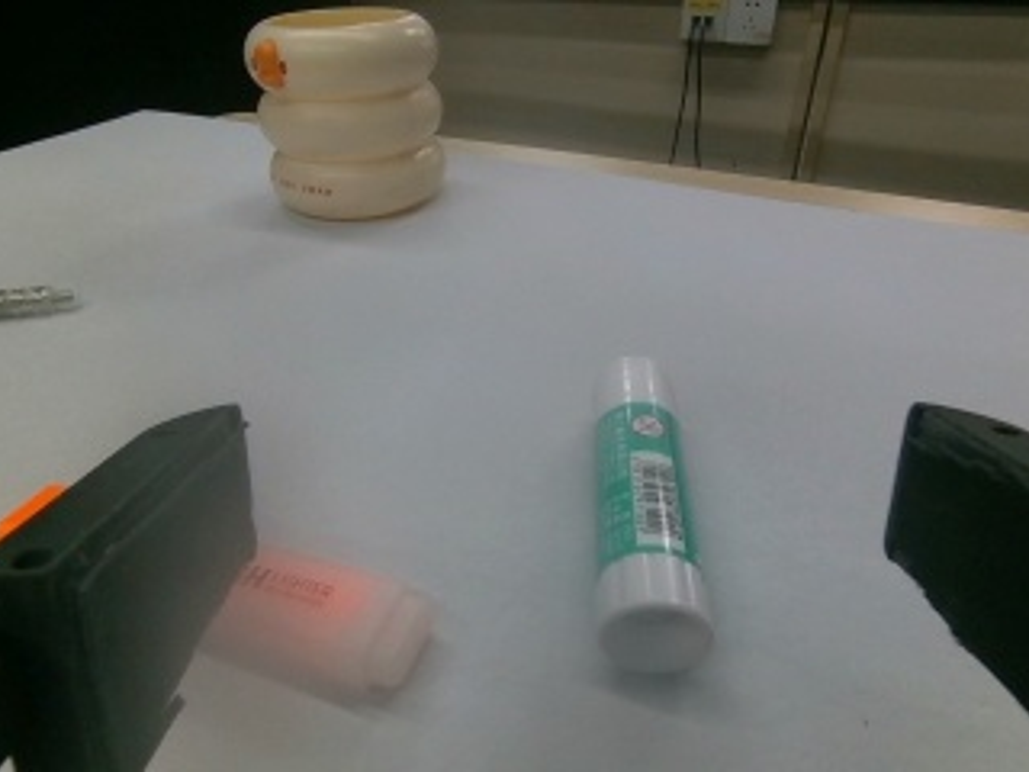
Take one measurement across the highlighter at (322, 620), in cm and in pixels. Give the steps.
Actual size ~ 2.8 cm
Edge pixels: (302, 683), (341, 564)
Size in pixels = sqrt((341 - 302)**2 + (683 - 564)**2) = 125 px
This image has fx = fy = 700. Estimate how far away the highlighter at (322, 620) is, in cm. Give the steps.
Distance = focal length * actual size / size in pixels = 700 * 2.8 / 125 = 15.7 cm
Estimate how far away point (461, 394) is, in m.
0.25
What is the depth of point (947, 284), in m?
0.31
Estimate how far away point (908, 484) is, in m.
0.09
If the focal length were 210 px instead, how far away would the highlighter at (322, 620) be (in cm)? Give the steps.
Distance = focal length * actual size / size in pixels = 210 * 2.8 / 125 = 4.7 cm
